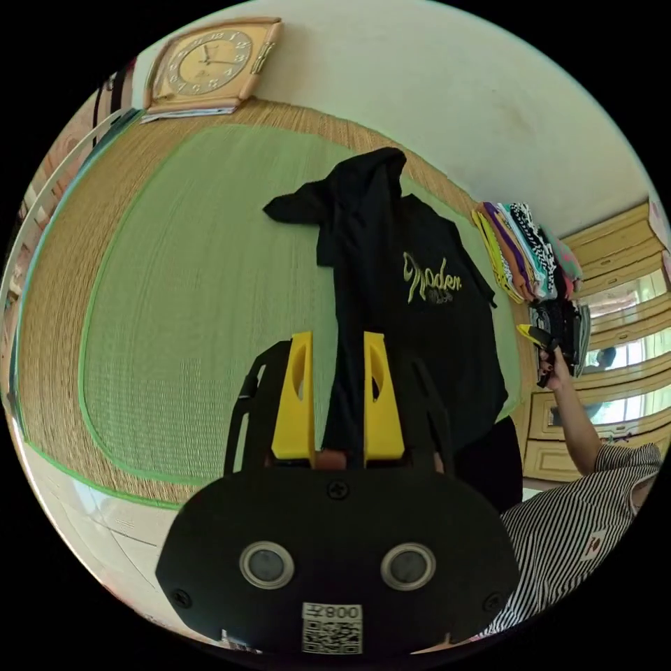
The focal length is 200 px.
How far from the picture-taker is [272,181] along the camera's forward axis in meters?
0.280

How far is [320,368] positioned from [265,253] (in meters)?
0.183

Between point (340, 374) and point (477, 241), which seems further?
point (477, 241)

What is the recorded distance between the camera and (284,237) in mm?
276

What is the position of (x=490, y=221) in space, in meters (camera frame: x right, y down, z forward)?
(0.659, -0.523, 0.605)

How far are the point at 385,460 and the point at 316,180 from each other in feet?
1.481

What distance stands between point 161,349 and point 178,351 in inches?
0.94

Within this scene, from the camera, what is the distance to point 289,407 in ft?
0.249

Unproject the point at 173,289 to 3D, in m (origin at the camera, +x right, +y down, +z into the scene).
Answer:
(-0.215, -0.068, 0.199)

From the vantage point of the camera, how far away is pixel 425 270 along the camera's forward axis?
399 millimetres

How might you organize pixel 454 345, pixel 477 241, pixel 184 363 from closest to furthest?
1. pixel 184 363
2. pixel 454 345
3. pixel 477 241

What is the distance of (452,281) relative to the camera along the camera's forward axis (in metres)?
0.441

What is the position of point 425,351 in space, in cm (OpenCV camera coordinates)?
(16.6, 1.9, 35.7)

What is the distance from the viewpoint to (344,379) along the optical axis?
26.9 centimetres

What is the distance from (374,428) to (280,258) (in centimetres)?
27.1

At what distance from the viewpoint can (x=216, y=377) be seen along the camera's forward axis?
0.209m

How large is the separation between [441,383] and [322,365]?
257 mm

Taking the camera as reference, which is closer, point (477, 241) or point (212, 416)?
point (212, 416)

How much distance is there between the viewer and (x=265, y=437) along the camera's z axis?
0.065 metres

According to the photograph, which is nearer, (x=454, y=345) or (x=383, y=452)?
(x=383, y=452)

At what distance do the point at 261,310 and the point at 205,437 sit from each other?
17.5 centimetres

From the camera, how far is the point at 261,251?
0.846 feet

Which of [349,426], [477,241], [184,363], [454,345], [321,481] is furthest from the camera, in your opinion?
[477,241]
